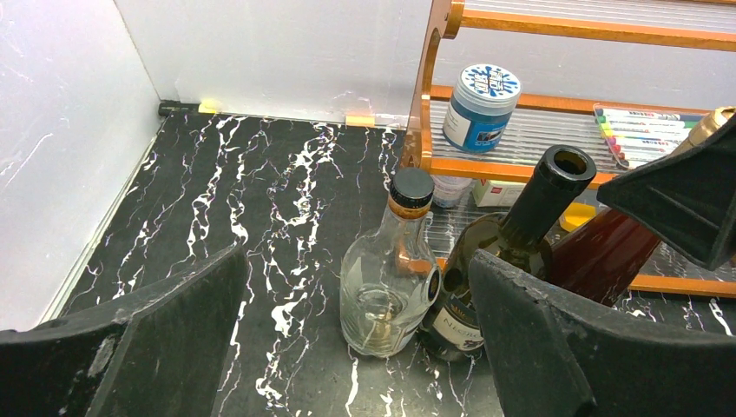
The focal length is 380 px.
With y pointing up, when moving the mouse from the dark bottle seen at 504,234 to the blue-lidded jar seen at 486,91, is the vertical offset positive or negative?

positive

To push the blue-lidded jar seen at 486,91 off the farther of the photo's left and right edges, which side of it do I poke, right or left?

right

